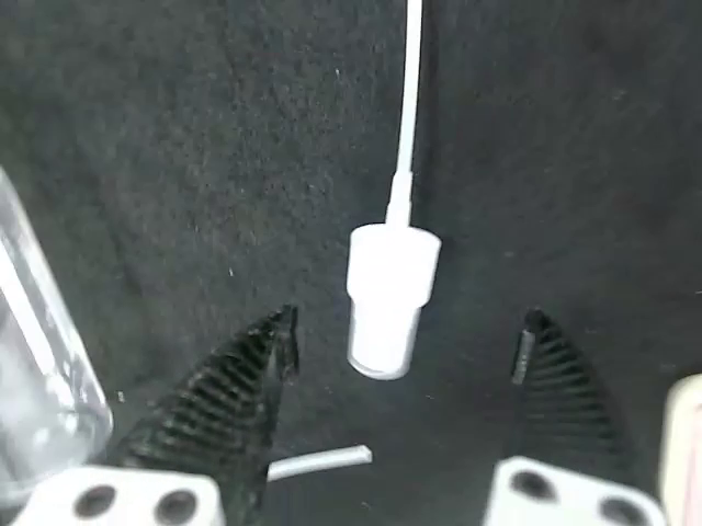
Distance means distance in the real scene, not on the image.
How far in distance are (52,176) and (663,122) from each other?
0.166 m

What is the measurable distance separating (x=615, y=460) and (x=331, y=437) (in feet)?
0.353

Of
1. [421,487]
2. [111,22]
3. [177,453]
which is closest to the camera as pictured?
[177,453]

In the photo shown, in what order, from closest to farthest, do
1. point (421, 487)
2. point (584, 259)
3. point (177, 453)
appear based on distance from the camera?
point (177, 453)
point (584, 259)
point (421, 487)

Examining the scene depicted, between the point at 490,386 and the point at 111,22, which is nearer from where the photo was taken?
the point at 111,22

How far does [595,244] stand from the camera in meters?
0.145

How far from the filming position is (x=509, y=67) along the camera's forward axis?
5.02 inches

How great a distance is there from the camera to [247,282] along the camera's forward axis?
14.9 centimetres

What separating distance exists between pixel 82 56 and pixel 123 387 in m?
0.101

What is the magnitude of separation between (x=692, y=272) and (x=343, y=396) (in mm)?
114

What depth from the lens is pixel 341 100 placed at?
0.129 metres

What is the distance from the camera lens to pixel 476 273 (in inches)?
5.86

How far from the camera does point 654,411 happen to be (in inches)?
6.60

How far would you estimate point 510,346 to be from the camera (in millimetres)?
159

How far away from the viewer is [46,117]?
130 millimetres

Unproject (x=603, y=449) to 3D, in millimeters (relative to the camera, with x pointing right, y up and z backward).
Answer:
(43, -32, -82)

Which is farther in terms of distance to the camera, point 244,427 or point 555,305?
point 555,305

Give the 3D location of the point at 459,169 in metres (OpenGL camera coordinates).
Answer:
(0.031, 0.024, -0.136)

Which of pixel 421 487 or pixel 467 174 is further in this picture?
pixel 421 487

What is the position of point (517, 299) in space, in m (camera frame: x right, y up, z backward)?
(0.053, -0.013, -0.152)

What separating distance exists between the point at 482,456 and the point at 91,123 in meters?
0.161

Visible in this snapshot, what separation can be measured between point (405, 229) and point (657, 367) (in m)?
0.098

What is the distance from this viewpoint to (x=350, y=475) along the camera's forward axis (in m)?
0.178
